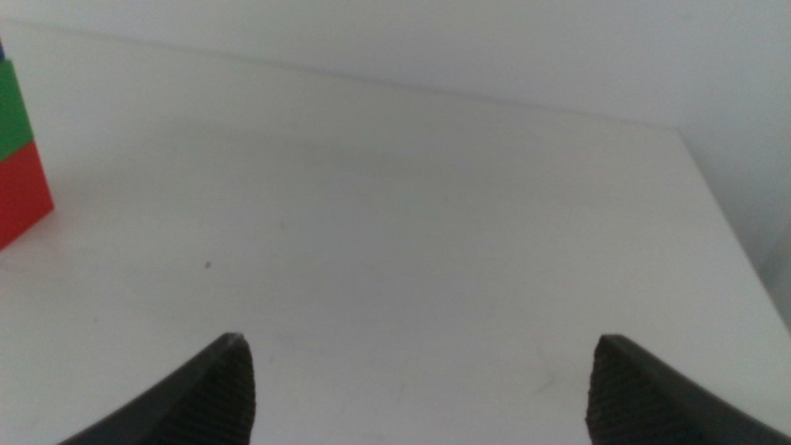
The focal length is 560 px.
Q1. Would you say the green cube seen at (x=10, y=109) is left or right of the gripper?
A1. left

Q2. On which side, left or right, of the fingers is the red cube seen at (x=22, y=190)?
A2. left

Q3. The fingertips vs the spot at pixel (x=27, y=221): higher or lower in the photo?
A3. lower

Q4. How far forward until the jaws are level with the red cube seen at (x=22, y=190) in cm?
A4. 23.7

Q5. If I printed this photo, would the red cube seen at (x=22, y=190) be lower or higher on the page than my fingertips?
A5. higher

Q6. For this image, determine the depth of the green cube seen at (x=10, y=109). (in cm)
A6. 32.7

